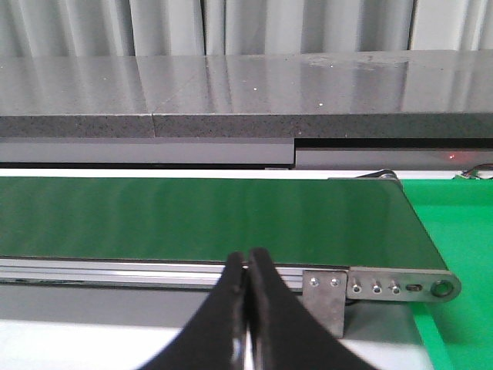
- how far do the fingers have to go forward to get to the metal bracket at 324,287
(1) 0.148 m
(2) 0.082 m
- (1) 0.148 m
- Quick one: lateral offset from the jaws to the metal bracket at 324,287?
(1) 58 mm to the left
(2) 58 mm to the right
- (2) 58 mm to the right
